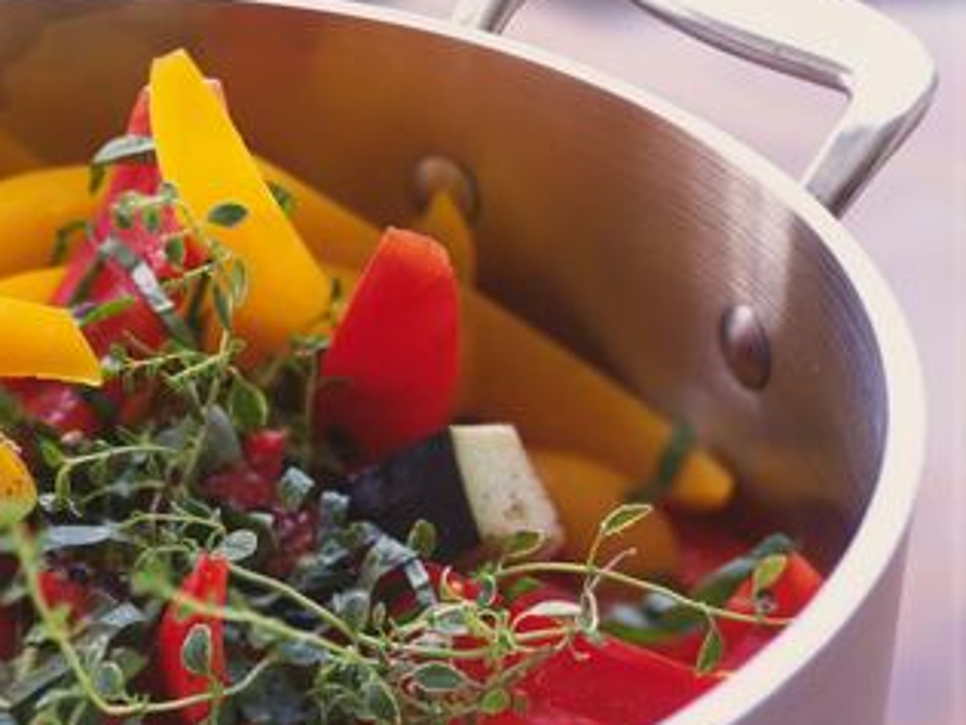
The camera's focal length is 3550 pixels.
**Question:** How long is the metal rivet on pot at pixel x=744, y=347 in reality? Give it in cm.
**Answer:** 1.2 centimetres

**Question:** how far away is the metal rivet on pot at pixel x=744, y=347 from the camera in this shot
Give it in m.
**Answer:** 0.528 metres

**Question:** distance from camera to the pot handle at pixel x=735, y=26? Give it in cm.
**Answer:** 51.2 centimetres

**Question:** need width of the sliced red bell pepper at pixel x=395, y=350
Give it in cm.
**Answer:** 1.8 centimetres

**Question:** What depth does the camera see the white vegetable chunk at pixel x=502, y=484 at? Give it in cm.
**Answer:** 51.4 centimetres

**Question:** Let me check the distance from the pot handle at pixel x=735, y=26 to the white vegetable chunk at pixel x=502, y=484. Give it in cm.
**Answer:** 7.4 centimetres

